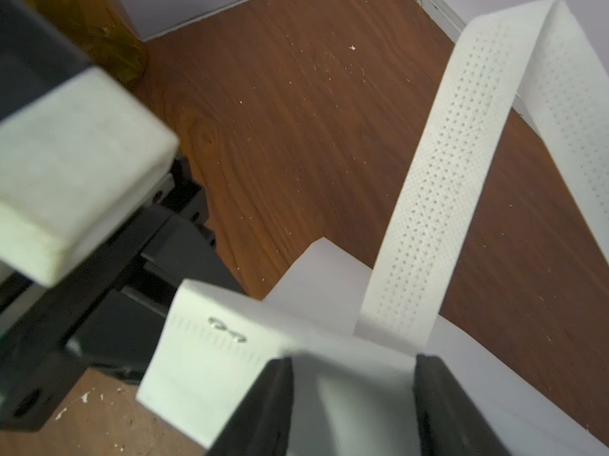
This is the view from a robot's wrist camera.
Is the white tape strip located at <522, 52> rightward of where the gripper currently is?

Yes

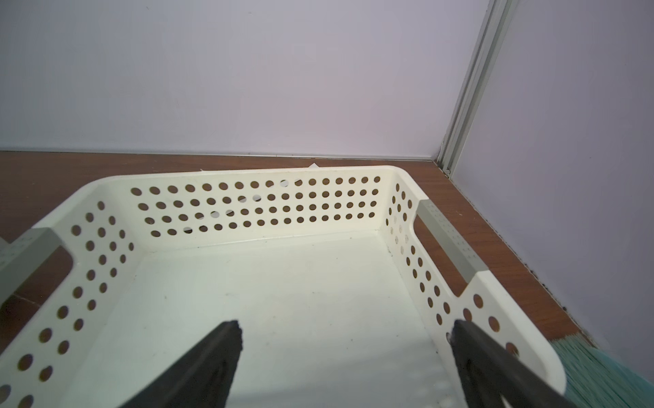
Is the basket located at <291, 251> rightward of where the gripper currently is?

No

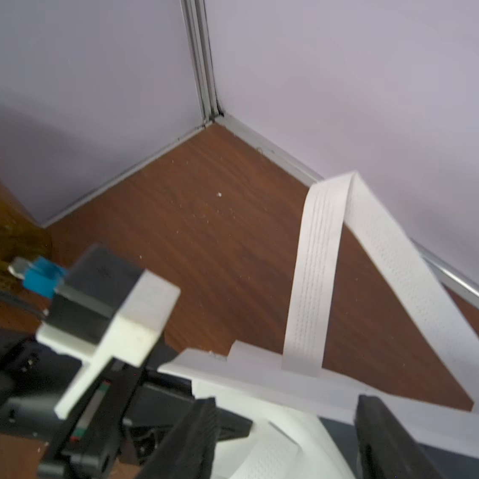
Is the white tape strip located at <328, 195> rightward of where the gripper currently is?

Yes

